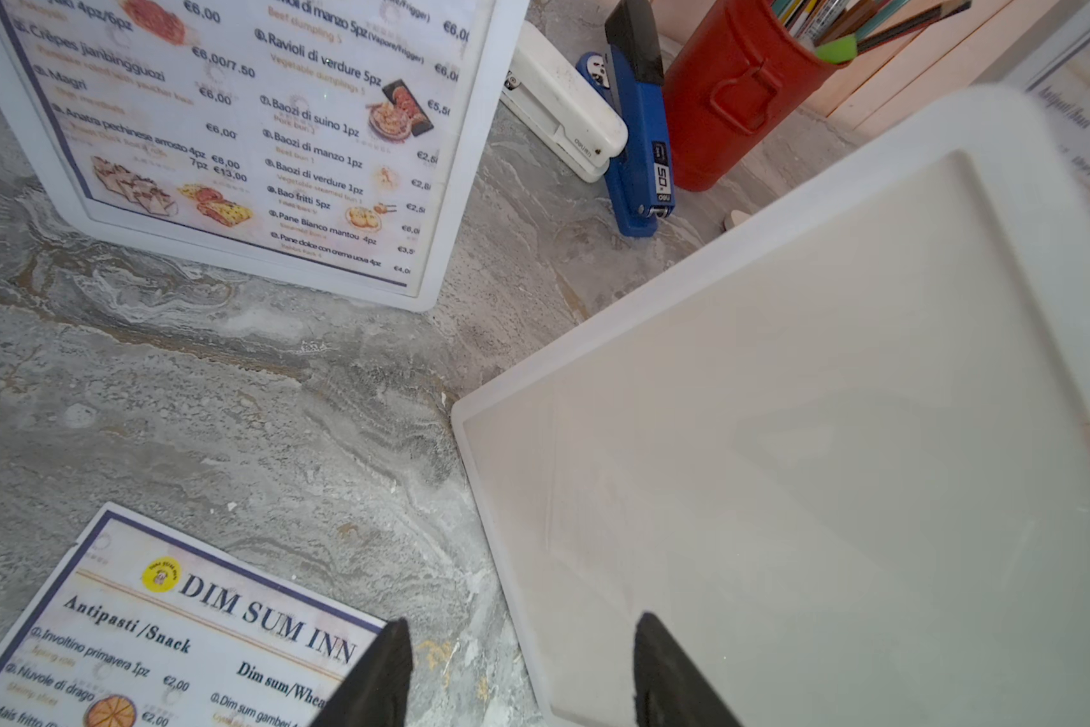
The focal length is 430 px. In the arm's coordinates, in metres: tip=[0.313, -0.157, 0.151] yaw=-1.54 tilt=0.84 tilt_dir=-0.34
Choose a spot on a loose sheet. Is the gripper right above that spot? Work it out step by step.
Loose sheet: at (139, 662)
Spot straight below the gripper: (419, 578)
Error right in the picture ≈ -0.110 m
Error up in the picture ≈ -0.026 m
Picture right, in the arm's axes = (cos(yaw), sin(yaw)) = (cos(-1.54), sin(-1.54)) = (0.031, -1.000)
Picture up, in the arm's axes = (-sin(yaw), cos(yaw)) = (1.000, 0.031)
Move = error right × picture right + error up × picture up = -0.110 × (0.031, -1.000) + (-0.026) × (1.000, 0.031) = (-0.029, 0.109) m
New position = tip + move = (0.313, -0.157) + (-0.029, 0.109) = (0.284, -0.048) m
Distance to move = √((-0.029)² + 0.109²) = 0.113 m
Lined up (within 0.02 m)? 0.113 ≥ 0.02, so no
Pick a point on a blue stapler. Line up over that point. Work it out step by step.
Blue stapler: at (639, 167)
Spot straight below the gripper: (419, 578)
Error right in the picture ≈ 0.130 m
Error up in the picture ≈ 0.250 m
Picture right, in the arm's axes = (cos(yaw), sin(yaw)) = (cos(-1.54), sin(-1.54)) = (0.031, -1.000)
Picture up, in the arm's axes = (-sin(yaw), cos(yaw)) = (1.000, 0.031)
Move = error right × picture right + error up × picture up = 0.130 × (0.031, -1.000) + 0.250 × (1.000, 0.031) = (0.254, -0.122) m
New position = tip + move = (0.313, -0.157) + (0.254, -0.122) = (0.567, -0.279) m
Distance to move = √(0.254² + (-0.122)²) = 0.282 m
Lined up already (within 0.02 m)? 0.282 ≥ 0.02, so no
